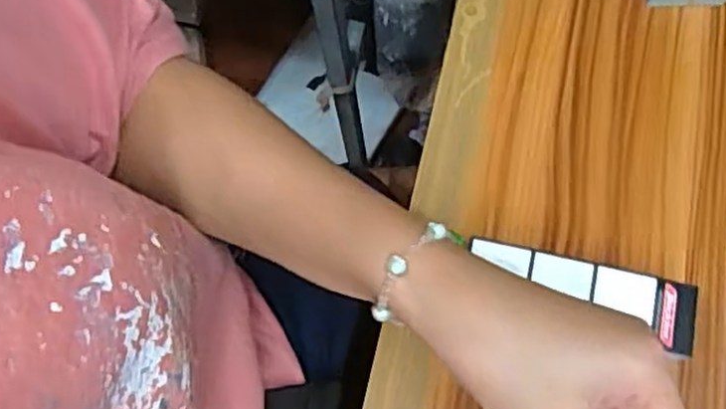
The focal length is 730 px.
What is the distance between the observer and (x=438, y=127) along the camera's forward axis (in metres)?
0.438

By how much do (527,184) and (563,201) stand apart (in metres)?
0.023

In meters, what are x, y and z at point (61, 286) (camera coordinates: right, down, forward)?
(-0.096, 0.026, 0.242)

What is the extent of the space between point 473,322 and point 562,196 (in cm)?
17.6

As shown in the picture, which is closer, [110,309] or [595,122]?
[110,309]

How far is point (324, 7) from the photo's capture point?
2.461ft

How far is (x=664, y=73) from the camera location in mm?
445

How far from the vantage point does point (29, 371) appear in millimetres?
226

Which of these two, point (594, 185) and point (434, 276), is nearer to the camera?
point (434, 276)

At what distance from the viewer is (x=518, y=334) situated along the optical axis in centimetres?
26.5

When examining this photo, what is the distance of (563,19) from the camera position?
1.522 ft

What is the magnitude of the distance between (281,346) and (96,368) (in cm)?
25.0

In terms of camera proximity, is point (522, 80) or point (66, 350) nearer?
point (66, 350)

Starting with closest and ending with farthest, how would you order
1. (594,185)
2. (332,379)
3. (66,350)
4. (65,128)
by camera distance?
1. (66,350)
2. (65,128)
3. (594,185)
4. (332,379)

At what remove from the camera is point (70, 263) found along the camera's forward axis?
0.247 metres

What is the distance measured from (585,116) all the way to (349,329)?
0.210 metres

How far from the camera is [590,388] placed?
0.257m

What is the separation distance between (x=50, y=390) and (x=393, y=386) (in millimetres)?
199

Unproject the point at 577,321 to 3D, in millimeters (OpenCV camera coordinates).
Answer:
(80, 44, 265)

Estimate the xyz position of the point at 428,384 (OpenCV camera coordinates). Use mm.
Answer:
(36, 97, 391)

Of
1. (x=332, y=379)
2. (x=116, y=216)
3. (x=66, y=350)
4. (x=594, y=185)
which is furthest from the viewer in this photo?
(x=332, y=379)

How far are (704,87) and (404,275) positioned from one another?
276 mm

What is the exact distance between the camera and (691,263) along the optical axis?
0.402 metres
